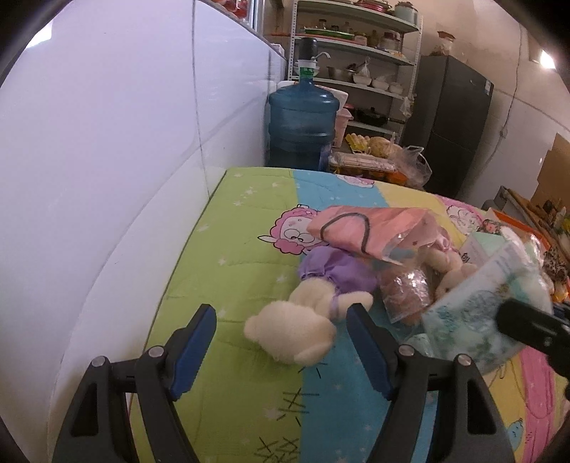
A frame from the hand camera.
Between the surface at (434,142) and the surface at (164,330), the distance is 80.0 in.
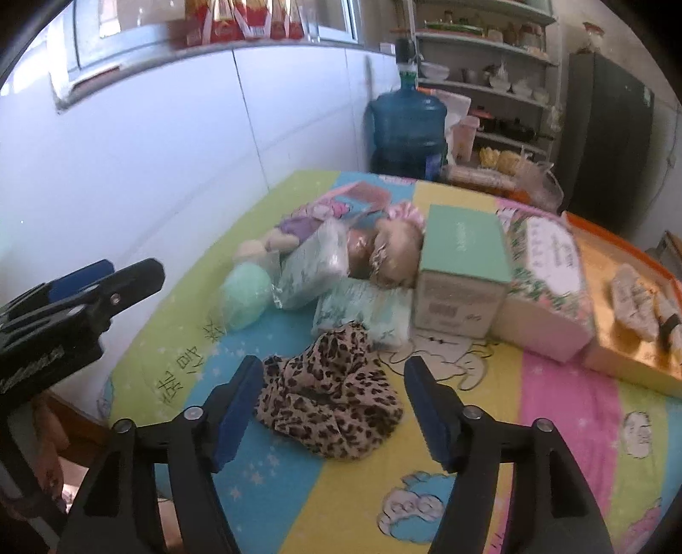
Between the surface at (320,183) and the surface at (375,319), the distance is 11.8 in.
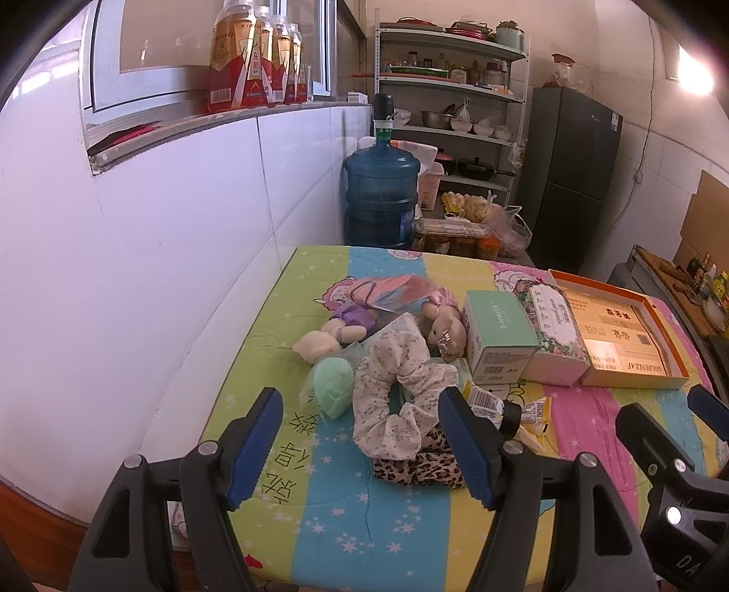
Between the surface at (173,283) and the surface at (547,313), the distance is 16.0 in.
